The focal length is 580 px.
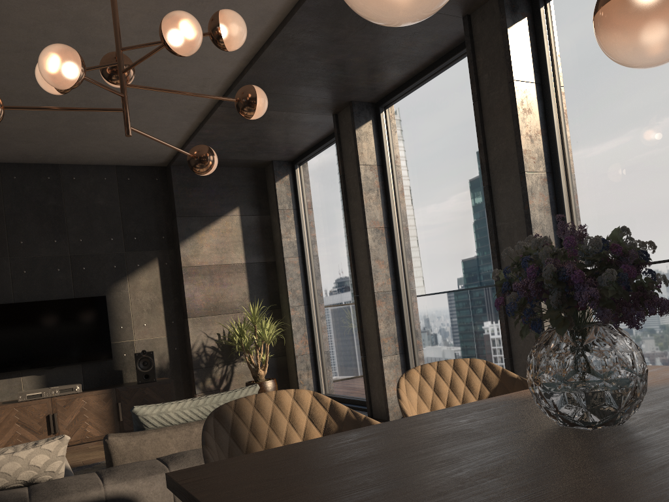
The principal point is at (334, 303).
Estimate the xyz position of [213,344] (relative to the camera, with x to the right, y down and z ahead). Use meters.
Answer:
(-1.44, 0.49, 6.87)

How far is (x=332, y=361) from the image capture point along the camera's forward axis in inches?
269

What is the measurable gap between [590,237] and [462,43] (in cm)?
392

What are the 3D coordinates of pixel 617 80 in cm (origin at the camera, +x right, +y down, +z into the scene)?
(167, -132, 340)

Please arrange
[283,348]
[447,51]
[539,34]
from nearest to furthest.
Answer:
[539,34]
[447,51]
[283,348]

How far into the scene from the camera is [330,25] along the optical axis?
394cm

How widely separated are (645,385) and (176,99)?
4.82 metres

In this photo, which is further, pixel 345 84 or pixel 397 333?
pixel 397 333

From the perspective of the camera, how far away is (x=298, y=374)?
7.01m

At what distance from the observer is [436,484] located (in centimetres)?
85

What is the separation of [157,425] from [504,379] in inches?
52.3

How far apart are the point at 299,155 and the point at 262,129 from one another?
45.5 inches

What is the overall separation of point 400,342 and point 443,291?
75cm

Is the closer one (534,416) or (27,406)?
(534,416)

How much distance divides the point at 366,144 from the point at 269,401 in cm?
419

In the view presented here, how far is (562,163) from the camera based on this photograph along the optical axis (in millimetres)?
3780

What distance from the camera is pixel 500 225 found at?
3958mm

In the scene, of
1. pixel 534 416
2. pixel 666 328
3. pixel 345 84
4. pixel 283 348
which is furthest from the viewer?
pixel 283 348

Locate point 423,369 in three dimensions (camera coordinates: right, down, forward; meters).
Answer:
(0.30, 0.22, 1.96)

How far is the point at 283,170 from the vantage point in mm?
7117

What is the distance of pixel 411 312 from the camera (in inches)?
212

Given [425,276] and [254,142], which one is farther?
[254,142]

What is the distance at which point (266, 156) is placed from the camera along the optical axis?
22.5 feet
